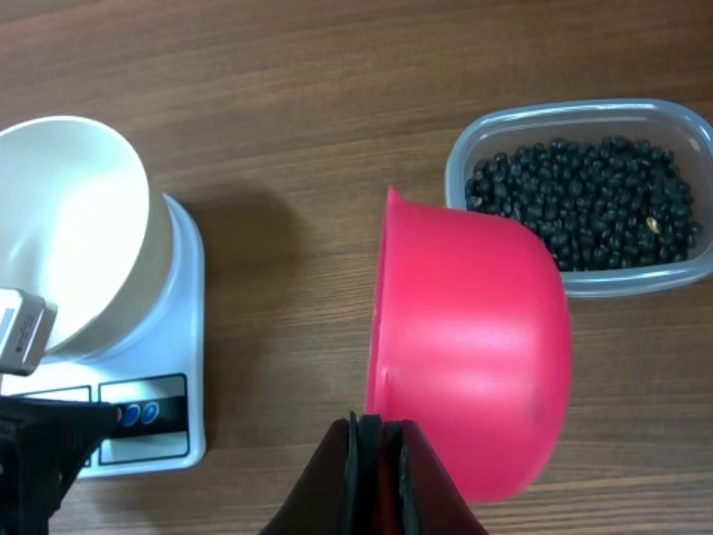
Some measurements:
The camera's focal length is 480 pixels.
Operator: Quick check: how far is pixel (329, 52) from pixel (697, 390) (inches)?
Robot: 15.5 inches
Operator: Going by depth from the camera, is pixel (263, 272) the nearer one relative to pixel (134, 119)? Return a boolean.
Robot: true
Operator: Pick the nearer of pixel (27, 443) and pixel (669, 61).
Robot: pixel (27, 443)
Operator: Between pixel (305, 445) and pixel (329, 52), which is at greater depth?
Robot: pixel (329, 52)
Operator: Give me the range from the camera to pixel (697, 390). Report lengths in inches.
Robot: 11.5 inches
